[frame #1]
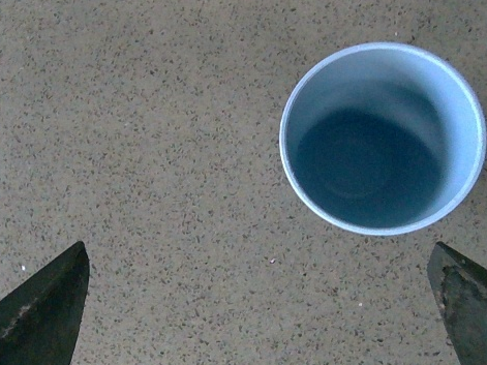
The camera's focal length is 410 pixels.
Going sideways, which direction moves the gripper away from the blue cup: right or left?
Left.
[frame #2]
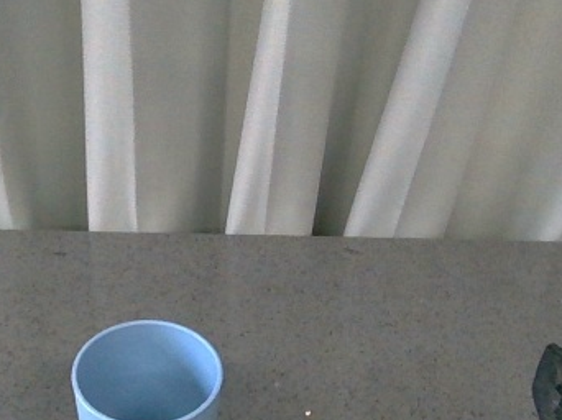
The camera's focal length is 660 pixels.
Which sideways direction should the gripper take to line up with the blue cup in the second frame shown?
Left.
